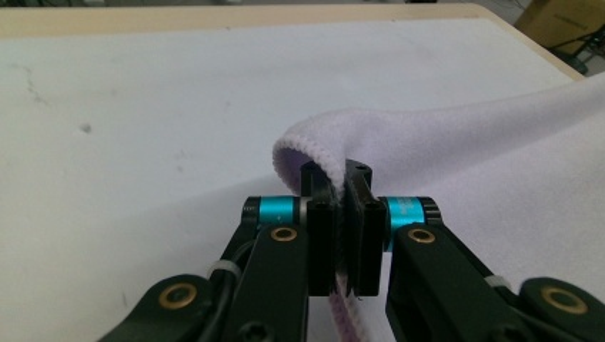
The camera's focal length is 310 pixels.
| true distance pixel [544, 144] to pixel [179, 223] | 11.7in. |
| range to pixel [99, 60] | 8.3in. |
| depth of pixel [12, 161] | 6.0in. |
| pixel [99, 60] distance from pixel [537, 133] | 13.5in. |
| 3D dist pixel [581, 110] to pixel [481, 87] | 3.3in. |
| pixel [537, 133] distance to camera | 10.2in. |
